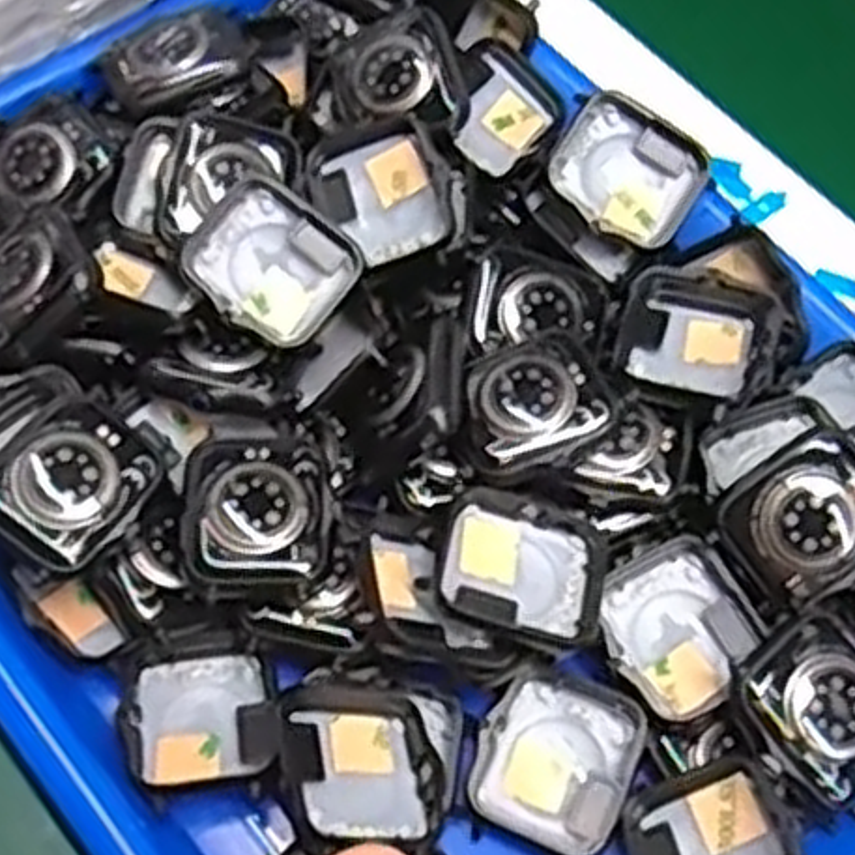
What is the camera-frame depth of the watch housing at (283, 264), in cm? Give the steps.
Opposite edges: (209, 213), (331, 318)
True span across the view ≈ 4.4 cm
Apparent span = √((331 - 209)² + (318 - 213)²) = 161 px
Focal length ≈ 1310 px
Distance = focal length × true span / apparent span = 1310 × 4.4 / 161 = 35.8 cm
